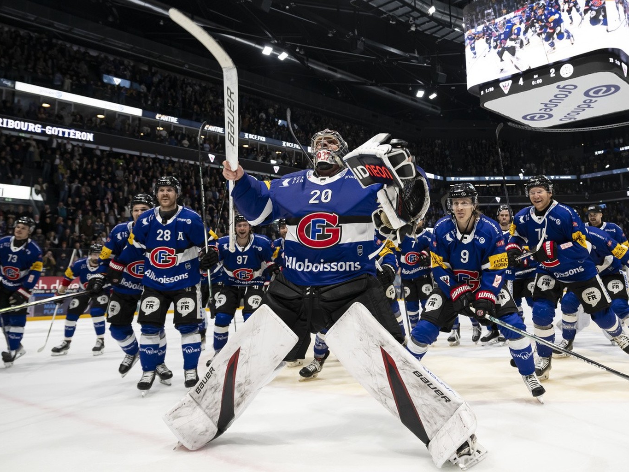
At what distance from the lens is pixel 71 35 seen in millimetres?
17738

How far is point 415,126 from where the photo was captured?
31737 millimetres

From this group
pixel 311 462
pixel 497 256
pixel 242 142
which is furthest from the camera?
pixel 242 142

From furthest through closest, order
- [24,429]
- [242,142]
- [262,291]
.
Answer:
1. [242,142]
2. [262,291]
3. [24,429]

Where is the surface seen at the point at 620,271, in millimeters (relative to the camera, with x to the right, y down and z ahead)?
(3357, 386, 5312)

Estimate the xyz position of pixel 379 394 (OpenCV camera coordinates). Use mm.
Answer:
(326, 796, 2461)

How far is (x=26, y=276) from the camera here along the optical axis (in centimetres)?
637

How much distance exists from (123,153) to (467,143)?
2231 centimetres

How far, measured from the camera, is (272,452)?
2520 millimetres

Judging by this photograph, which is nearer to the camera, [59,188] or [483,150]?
[59,188]

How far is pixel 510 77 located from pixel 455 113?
22.6m

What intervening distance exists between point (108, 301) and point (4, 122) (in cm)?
1110

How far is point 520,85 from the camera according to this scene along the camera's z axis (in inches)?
422

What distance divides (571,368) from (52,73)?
18.0 meters

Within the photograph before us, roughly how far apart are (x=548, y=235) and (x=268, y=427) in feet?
10.4

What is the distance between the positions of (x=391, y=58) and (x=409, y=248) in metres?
15.3

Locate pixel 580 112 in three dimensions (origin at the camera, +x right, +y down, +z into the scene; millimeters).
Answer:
(6391, -2973, 11680)

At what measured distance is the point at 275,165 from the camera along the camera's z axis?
21.8m

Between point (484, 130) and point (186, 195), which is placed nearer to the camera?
point (186, 195)

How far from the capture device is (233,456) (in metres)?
2.49

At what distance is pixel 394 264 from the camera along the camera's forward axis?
6137 mm

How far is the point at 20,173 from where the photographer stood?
1435cm

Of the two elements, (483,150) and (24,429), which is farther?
(483,150)
